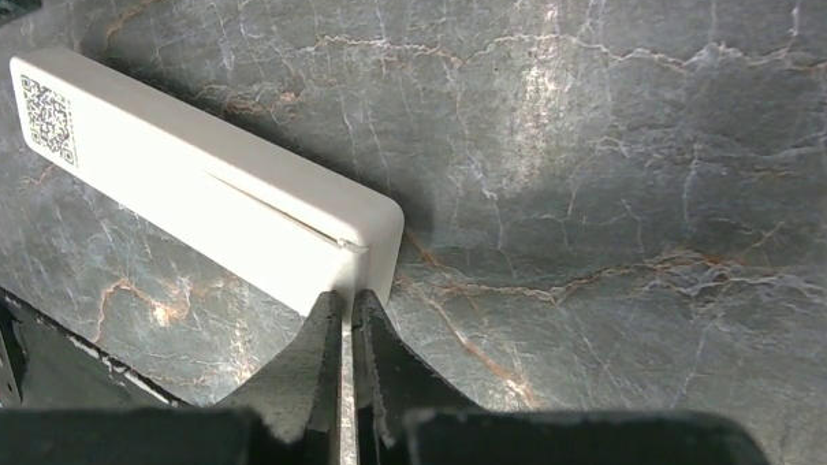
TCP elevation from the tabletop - 18 mm
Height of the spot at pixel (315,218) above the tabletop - 22 mm
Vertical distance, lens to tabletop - 121 mm
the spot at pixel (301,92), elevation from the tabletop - 0 mm
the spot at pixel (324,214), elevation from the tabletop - 21 mm
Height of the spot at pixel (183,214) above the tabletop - 23 mm
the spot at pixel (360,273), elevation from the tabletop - 20 mm
